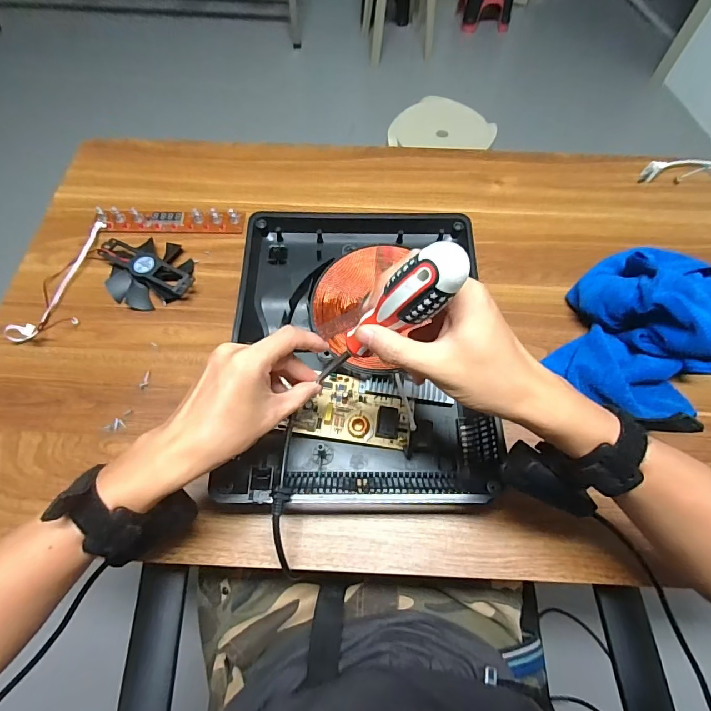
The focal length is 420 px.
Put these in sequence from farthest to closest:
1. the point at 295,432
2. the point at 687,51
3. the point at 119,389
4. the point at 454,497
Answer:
the point at 687,51 > the point at 119,389 > the point at 295,432 > the point at 454,497

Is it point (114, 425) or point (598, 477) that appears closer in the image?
point (598, 477)

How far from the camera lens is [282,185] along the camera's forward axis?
64.3 centimetres

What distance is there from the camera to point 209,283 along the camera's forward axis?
550mm

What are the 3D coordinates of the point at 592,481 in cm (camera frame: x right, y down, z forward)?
(16.0, 8.5, 28.7)

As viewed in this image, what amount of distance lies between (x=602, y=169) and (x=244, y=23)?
2.183 metres

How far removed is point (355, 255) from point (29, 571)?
396 mm

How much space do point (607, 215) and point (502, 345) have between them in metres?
0.473

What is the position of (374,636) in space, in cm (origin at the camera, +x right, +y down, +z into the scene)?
(2.1, 31.4, 47.4)

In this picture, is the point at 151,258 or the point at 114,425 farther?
the point at 151,258

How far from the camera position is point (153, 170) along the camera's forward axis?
25.29 inches

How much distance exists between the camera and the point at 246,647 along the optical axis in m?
0.483

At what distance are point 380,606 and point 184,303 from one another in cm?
44.5

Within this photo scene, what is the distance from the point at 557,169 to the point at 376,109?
185.4 centimetres

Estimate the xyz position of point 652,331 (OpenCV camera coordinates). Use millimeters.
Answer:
(327, -27, 465)

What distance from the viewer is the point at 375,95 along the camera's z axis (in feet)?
7.223

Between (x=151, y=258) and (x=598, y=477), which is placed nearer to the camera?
(x=598, y=477)

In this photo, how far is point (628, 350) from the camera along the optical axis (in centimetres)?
49.8

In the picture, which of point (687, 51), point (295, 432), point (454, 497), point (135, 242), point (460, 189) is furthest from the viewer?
point (687, 51)

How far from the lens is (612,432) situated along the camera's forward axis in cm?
27.5

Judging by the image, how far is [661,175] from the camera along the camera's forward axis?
65.5cm

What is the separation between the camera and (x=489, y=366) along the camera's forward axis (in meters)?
0.274

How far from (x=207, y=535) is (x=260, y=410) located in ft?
0.587
